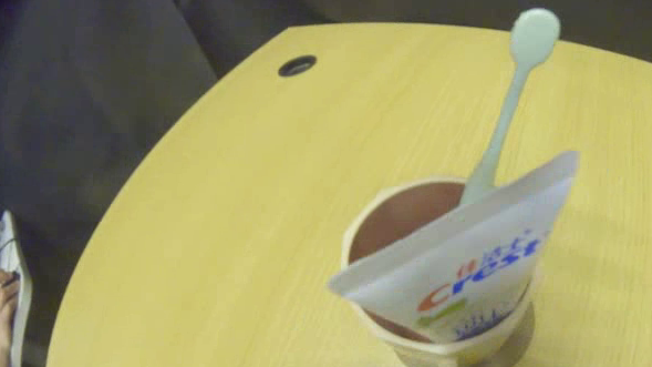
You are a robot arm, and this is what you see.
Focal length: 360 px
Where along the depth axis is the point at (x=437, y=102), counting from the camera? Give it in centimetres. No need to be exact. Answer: 31 cm
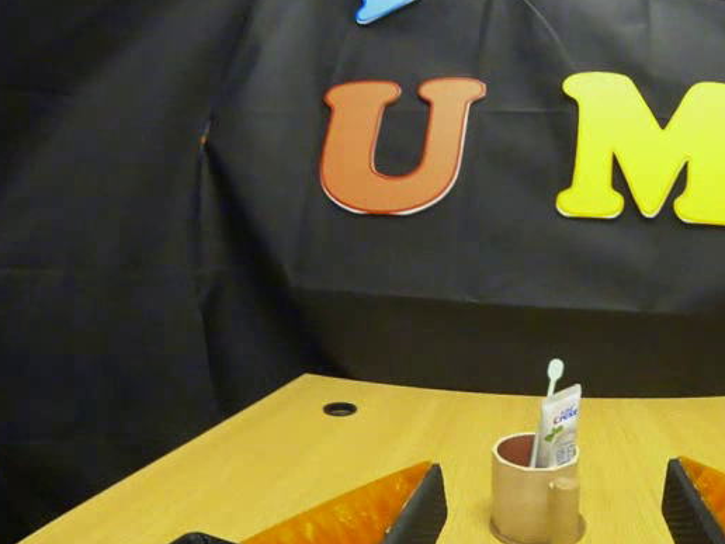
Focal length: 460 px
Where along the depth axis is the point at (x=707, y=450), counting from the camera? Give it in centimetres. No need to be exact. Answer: 40 cm
